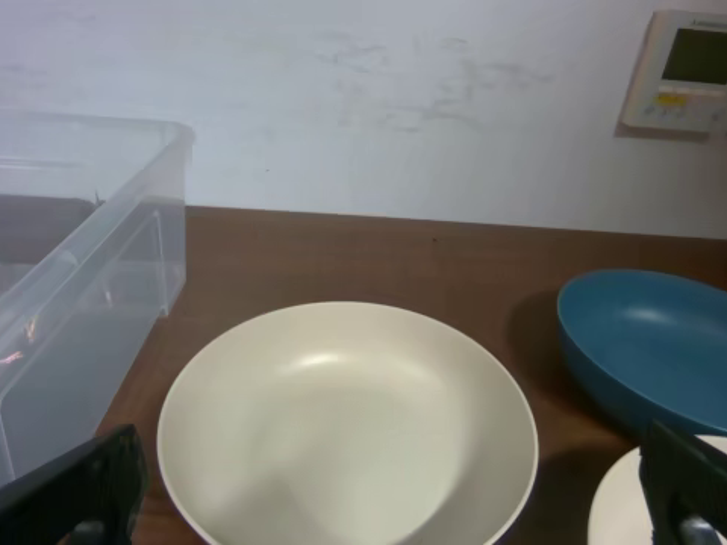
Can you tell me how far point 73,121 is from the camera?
0.405 m

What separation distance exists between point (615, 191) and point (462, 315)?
325mm

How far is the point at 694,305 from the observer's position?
42.4 centimetres

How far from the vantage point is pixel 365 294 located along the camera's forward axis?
464mm

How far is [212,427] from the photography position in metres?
0.281

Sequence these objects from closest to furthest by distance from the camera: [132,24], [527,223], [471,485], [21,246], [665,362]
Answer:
[471,485], [665,362], [21,246], [132,24], [527,223]

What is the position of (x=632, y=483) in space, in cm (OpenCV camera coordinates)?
(13.9, 10.9, 24.7)

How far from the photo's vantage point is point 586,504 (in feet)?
0.918

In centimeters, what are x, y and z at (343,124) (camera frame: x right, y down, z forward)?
(-2.3, -17.2, 57.3)

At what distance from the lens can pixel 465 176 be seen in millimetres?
606

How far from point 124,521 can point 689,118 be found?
0.685 m

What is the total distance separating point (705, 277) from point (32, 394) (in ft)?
2.083

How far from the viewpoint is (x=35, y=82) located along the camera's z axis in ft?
1.786

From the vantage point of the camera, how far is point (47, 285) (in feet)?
0.689

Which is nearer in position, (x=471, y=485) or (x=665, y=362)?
(x=471, y=485)

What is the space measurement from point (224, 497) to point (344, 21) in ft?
1.538

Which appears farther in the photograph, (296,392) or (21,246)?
(21,246)
